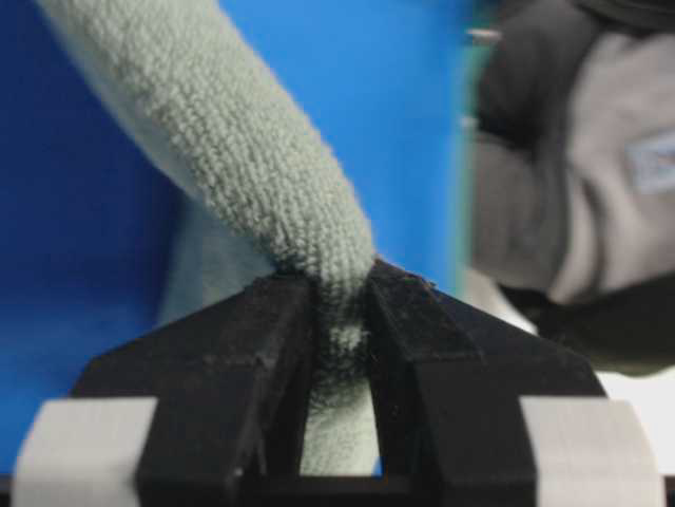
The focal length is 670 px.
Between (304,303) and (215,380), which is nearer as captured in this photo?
(215,380)

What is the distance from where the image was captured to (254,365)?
90 millimetres

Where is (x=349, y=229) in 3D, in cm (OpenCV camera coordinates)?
(0.5, -0.4, 13.7)

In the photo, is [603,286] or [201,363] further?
[603,286]

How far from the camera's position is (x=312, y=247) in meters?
0.133

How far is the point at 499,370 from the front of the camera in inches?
3.63

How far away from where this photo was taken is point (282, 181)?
0.132 m

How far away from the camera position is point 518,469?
0.073 m

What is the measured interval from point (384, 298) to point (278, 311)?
0.022 m

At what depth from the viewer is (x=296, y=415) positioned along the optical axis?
0.402 ft

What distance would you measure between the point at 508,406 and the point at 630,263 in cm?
49.2

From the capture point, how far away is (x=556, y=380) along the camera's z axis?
9.0 centimetres

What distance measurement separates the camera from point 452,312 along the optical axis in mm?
115

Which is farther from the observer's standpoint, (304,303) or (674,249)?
(674,249)

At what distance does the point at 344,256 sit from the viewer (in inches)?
5.33

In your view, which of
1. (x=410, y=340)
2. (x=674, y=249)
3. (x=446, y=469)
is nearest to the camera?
(x=446, y=469)

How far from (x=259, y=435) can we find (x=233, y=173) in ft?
0.200

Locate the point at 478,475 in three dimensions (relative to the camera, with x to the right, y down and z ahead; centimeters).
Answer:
(1.7, 2.5, 7.3)

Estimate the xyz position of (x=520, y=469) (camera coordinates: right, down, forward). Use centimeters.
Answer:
(2.1, 2.4, 7.3)

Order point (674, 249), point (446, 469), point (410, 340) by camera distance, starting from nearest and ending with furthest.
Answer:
point (446, 469) < point (410, 340) < point (674, 249)

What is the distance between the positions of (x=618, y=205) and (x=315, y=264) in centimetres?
45.5

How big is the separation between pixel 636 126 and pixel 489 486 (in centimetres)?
53.1
